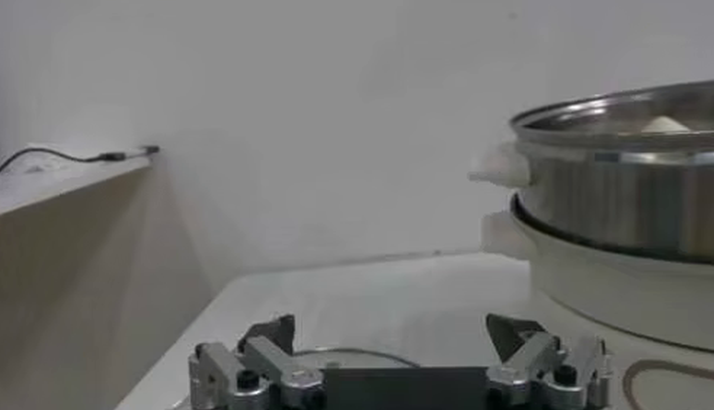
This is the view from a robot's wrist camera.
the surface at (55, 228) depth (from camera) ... 77 centimeters
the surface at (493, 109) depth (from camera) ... 65 centimeters
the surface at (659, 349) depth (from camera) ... 28 centimeters
